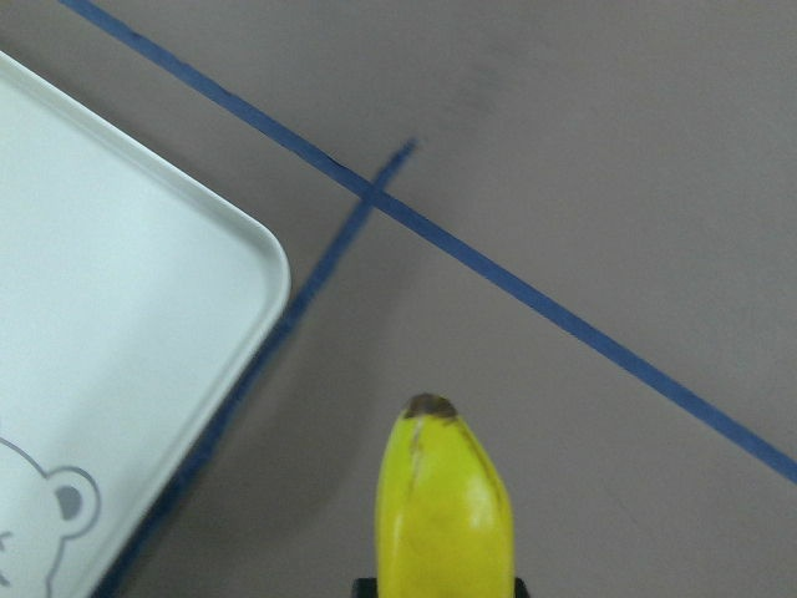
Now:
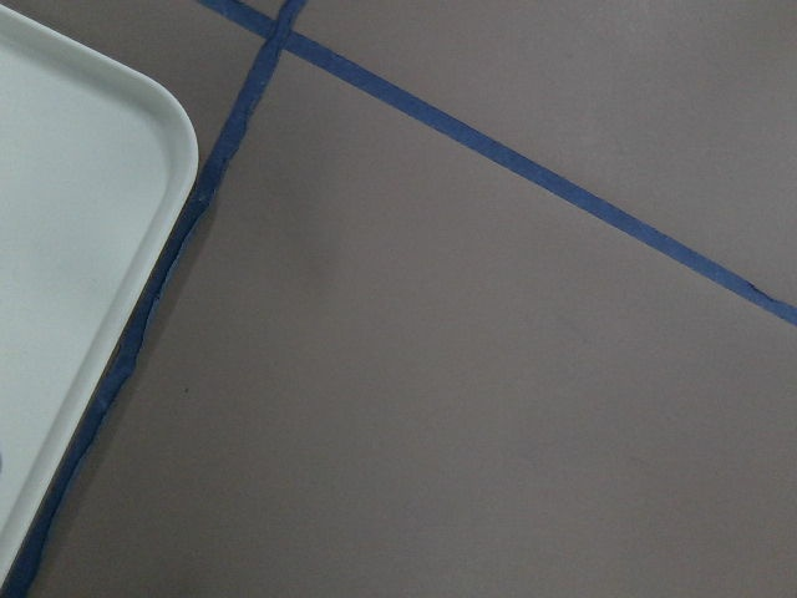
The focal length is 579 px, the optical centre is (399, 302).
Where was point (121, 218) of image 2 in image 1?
[222, 331]
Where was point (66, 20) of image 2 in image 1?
[215, 176]
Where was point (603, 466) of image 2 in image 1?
out of view
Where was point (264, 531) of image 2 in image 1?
out of view
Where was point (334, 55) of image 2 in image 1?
[417, 215]
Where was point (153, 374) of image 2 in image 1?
[221, 462]
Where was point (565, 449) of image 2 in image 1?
out of view
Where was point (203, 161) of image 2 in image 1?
[294, 292]
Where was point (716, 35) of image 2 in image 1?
out of view
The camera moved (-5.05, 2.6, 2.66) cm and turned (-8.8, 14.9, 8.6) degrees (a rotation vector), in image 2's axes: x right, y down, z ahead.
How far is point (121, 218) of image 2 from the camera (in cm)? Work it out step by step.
Match in image 1: (222, 331)
Lens distortion: small
Corrected for the turn = (222, 331) rotated by (8.8, -14.9, -8.6) degrees = (39, 282)
Disparity in x = 39 - 121 = -82 px
Pixels from centre = 39 - 399 = -360 px
Depth = (focal length * move right - pixels from centre * move ahead) / disparity = (579 * (-5.05) - (-360) * 2.66) / (-82) = (-2923.95 - (-957.6)) / (-82) = -1966.35 / (-82) = 24.0 cm
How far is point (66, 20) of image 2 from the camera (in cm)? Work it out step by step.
Match in image 1: (215, 176)
Lens distortion: small
Corrected for the turn = (215, 176) rotated by (8.8, -14.9, -8.6) degrees = (-13, 102)
Disparity in y = 102 - 20 = 82 px
Pixels from centre = 102 - 302 = -200 px
Depth = (focal length * move down - pixels from centre * move ahead) / disparity = (579 * 2.6 - (-200) * 2.66) / 82 = (1505.4 - (-532)) / 82 = 2037.4 / 82 = 24.8 cm
